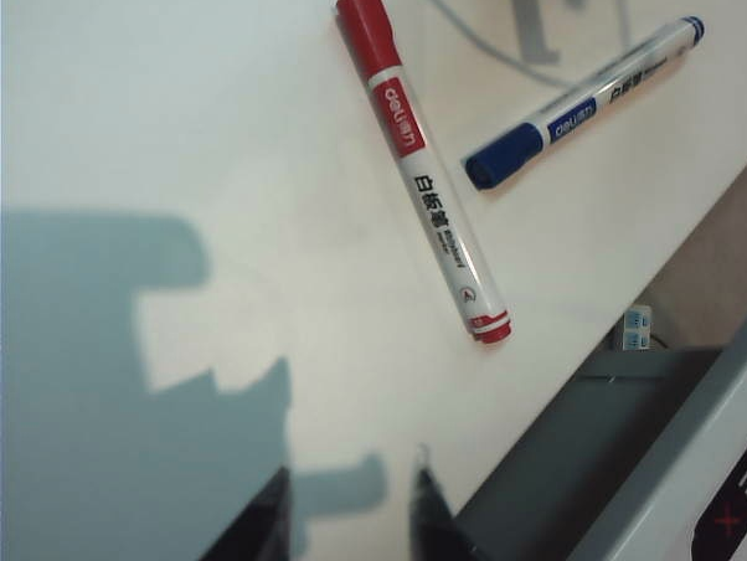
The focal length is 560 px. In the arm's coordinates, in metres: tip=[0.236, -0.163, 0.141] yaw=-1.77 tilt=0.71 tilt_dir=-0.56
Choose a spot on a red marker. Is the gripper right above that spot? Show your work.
Red marker: at (424, 165)
Spot straight below the gripper: (287, 414)
Error right in the picture: about 0.044 m
Error up in the picture: about 0.094 m
Picture right, in the arm's axes = (cos(yaw), sin(yaw)) = (cos(-1.77), sin(-1.77)) = (-0.198, -0.980)
Picture up, in the arm's axes = (-sin(yaw), cos(yaw)) = (0.980, -0.198)
Move = error right * picture right + error up * picture up = 0.044 * (-0.198, -0.980) + 0.094 * (0.980, -0.198) = (0.083, -0.062) m
Goal = tip + move = (0.236, -0.163) + (0.083, -0.062) = (0.319, -0.225) m
Distance to move = sqrt(0.083^2 + (-0.062)^2) = 0.104 m
Lined up (within 0.02 m)? 0.104 >= 0.02, so no
